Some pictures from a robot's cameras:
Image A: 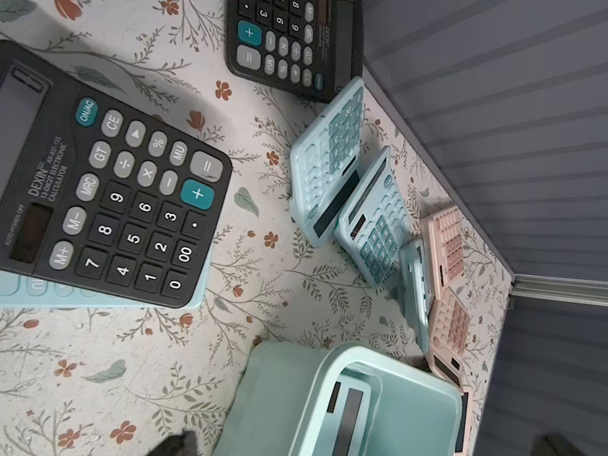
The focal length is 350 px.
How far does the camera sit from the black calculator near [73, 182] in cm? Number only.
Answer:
25.2
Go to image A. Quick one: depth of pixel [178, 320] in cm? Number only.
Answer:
33.2
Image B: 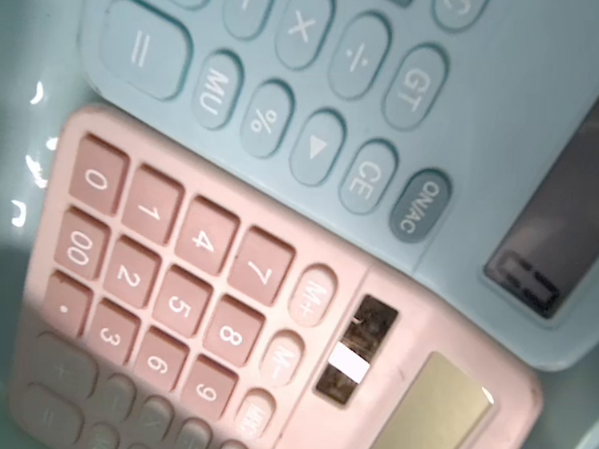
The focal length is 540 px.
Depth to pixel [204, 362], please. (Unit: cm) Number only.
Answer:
15.5
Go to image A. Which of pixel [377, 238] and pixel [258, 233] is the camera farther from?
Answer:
pixel [377, 238]
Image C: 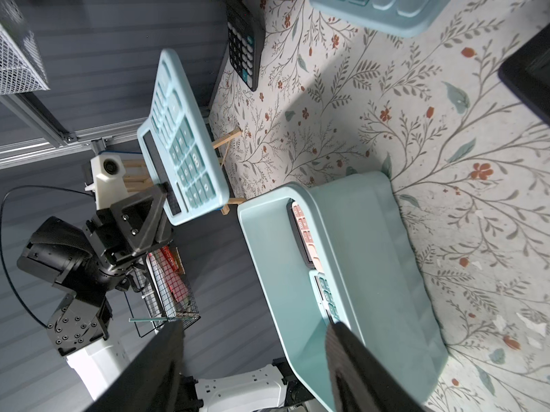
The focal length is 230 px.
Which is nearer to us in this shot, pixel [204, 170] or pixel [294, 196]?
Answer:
pixel [204, 170]
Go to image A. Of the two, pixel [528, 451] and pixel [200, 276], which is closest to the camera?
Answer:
pixel [200, 276]
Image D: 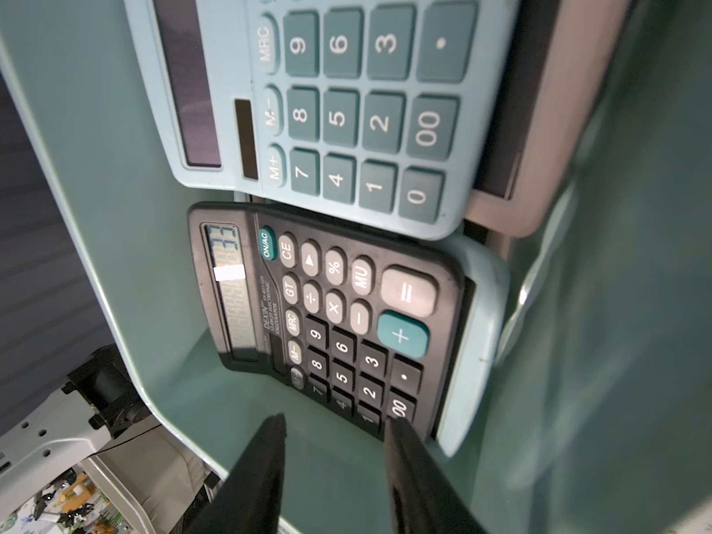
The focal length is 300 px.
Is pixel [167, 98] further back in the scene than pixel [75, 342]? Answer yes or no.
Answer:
no
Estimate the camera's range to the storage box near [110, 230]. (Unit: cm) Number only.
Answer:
14.4
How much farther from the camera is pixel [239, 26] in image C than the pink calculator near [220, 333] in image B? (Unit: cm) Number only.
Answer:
27.6
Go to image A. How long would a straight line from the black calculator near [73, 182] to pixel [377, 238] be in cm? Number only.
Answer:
31.4
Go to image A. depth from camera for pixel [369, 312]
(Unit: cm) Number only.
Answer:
47.2
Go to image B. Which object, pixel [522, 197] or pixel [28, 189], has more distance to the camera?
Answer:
pixel [28, 189]
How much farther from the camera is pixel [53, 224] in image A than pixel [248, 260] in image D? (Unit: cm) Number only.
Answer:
7.8
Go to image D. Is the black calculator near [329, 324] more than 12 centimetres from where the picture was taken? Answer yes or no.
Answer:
yes
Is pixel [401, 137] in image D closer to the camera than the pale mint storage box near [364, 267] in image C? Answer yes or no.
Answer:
yes
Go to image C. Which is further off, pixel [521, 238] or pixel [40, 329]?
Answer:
pixel [40, 329]
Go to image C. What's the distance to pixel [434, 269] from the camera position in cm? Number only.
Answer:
29.6
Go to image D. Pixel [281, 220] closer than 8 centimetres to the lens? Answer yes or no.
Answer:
no
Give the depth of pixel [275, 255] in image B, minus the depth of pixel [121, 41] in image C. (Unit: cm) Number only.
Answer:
-29.3
